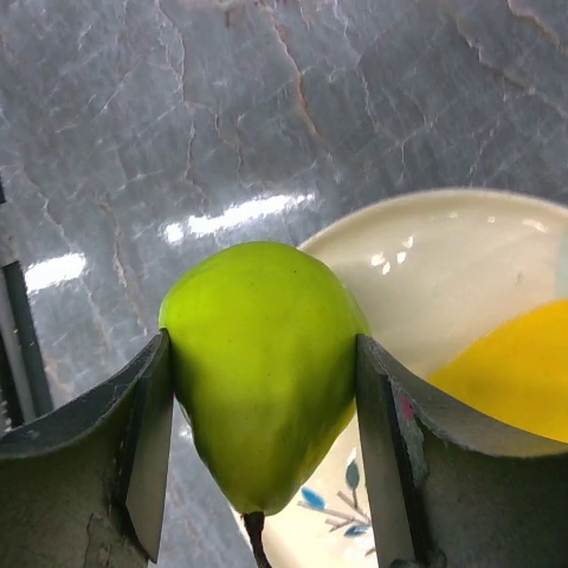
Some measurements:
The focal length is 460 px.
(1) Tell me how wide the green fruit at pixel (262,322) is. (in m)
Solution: Roughly 0.064 meters.
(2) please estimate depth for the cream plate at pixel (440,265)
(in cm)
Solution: I'd estimate 19.3 centimeters.
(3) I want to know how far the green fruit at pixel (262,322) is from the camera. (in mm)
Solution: Close to 131 millimeters.
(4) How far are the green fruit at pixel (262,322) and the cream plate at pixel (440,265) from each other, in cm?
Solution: Straight line: 9.8 centimeters.
